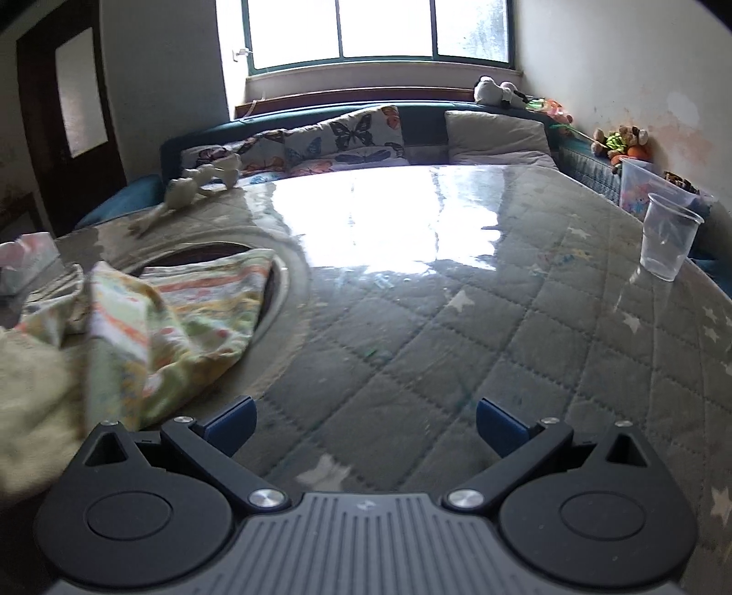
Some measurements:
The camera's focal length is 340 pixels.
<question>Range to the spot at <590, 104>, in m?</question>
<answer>I'd estimate 1.378 m.</answer>
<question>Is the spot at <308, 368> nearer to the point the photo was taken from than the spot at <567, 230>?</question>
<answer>Yes</answer>
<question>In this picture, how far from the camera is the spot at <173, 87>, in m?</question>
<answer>The spot at <173, 87> sits about 1.360 m away.</answer>
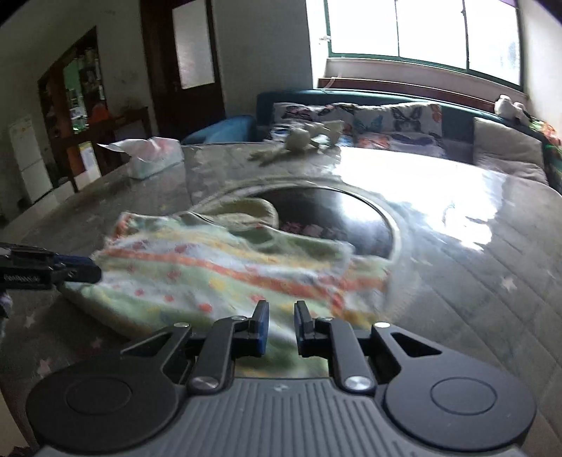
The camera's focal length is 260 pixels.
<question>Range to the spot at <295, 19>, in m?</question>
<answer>I'd estimate 1.374 m.</answer>
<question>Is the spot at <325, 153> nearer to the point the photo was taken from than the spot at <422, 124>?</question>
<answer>Yes</answer>
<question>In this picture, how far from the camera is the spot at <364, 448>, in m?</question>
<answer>The spot at <364, 448> sits about 0.036 m away.</answer>
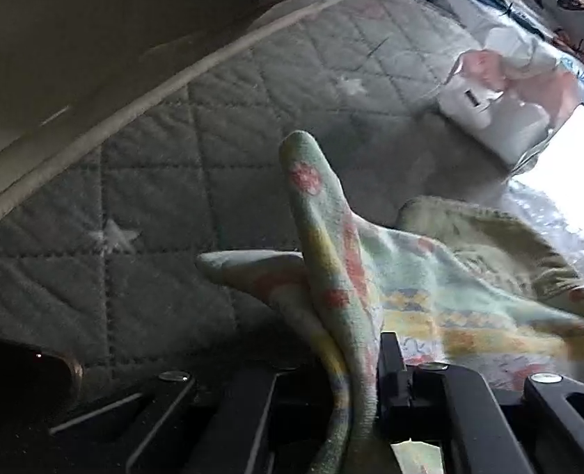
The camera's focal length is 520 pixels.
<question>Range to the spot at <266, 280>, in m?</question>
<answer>I'd estimate 0.146 m.</answer>
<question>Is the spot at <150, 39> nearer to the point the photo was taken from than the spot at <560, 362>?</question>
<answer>No</answer>
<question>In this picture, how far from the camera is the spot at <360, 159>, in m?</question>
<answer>The spot at <360, 159> sits about 0.315 m away.</answer>
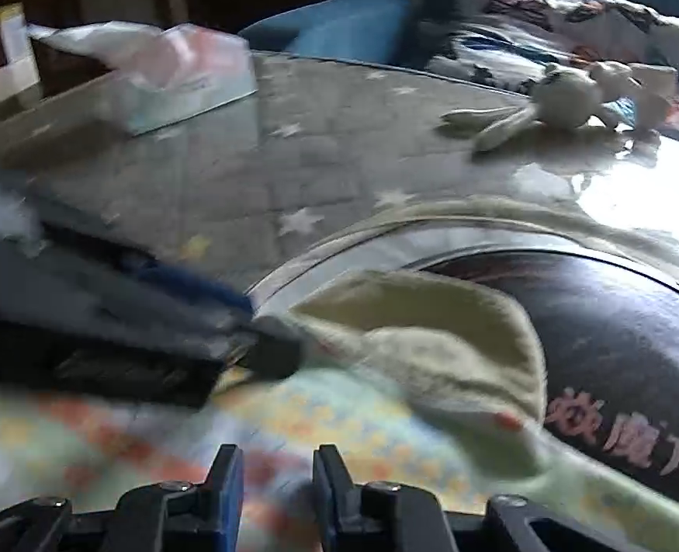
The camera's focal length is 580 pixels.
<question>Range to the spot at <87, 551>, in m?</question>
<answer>I'd estimate 0.075 m.</answer>
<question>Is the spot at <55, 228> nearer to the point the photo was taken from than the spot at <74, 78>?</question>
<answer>Yes</answer>
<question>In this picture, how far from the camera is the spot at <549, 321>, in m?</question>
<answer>The spot at <549, 321> sits about 0.254 m away.</answer>
